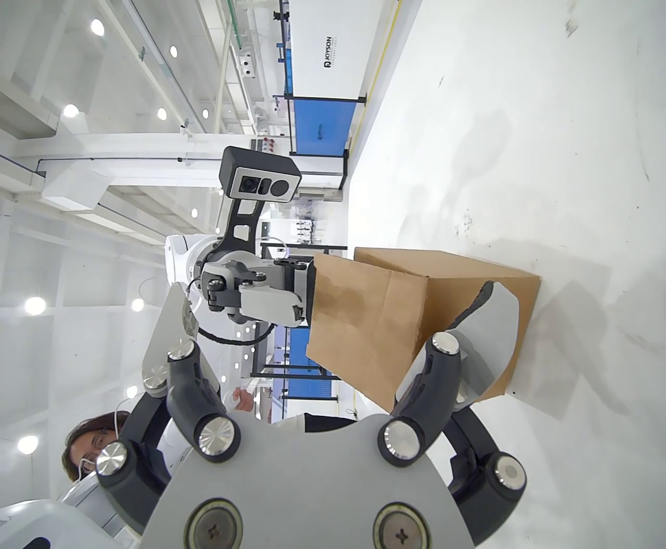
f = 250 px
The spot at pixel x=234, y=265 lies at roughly 0.20 m from the camera.
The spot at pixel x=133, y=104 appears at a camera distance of 3.66 m.
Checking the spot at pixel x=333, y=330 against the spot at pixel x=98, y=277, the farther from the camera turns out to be the spot at pixel x=98, y=277.
